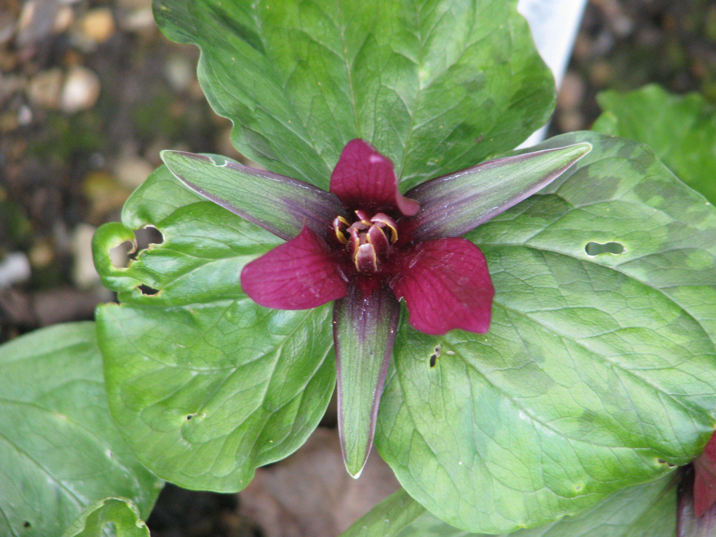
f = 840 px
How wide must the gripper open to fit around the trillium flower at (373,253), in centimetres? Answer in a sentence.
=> A grasp on the trillium flower at (373,253) requires a jaw opening of about 6.4 centimetres.
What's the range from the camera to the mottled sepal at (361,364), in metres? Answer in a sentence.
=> The z-distance from the camera to the mottled sepal at (361,364) is 0.151 metres.
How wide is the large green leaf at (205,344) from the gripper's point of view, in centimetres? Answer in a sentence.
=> Width-wise, the large green leaf at (205,344) comes in at 6.4 centimetres.
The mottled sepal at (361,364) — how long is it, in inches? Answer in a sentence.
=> In the real world, the longest dimension of the mottled sepal at (361,364) is about 1.4 inches.
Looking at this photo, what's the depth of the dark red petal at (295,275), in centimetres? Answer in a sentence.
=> In camera coordinates, the dark red petal at (295,275) has a depth of 14.3 centimetres.
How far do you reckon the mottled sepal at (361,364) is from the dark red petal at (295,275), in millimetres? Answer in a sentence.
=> The 3D distance between the mottled sepal at (361,364) and the dark red petal at (295,275) comes to 21 millimetres.
